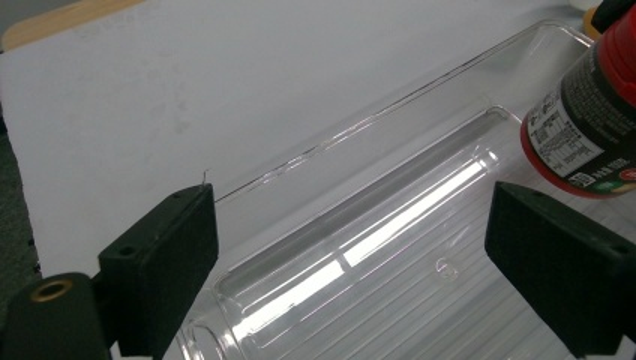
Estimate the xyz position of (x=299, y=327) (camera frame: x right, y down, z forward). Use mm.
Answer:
(-11, 85, 188)

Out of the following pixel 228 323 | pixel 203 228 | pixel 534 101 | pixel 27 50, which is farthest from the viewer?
pixel 27 50

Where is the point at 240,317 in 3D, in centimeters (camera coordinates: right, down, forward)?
(-4.6, 8.1, 19.1)

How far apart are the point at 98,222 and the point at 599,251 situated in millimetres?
265

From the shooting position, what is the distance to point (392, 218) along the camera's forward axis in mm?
218

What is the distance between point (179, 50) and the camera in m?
0.308

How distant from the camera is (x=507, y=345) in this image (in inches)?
7.04

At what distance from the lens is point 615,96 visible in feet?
0.443

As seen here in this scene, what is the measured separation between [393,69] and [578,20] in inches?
7.47

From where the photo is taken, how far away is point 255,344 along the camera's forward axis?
184 millimetres

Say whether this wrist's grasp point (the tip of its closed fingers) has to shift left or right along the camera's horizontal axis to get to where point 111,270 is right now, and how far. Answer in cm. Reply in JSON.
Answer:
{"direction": "left", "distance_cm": 4.9}

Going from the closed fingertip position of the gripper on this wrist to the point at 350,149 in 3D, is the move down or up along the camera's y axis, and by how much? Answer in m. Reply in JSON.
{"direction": "up", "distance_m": 0.031}

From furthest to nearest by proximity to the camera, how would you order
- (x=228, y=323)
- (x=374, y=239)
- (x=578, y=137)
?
(x=374, y=239), (x=228, y=323), (x=578, y=137)

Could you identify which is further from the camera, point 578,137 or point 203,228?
point 578,137

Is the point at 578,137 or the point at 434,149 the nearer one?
the point at 578,137

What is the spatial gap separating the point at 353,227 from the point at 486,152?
11.7 cm

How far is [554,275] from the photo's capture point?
0.248 ft

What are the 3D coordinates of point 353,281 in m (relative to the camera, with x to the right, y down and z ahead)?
(0.021, 0.062, 0.199)

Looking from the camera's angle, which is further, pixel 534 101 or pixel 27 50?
pixel 27 50

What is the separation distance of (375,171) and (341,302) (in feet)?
0.307

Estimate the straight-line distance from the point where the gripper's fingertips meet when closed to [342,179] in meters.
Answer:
0.121

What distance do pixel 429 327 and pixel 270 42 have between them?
27.1 centimetres

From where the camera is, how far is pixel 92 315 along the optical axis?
0.054 m

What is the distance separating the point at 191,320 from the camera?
7.52 inches

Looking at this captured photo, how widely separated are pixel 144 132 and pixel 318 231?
0.165 metres

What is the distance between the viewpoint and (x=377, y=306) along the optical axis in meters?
0.191

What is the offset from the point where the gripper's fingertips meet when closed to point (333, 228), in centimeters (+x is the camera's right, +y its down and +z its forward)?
(0.1, 2.5, 10.2)
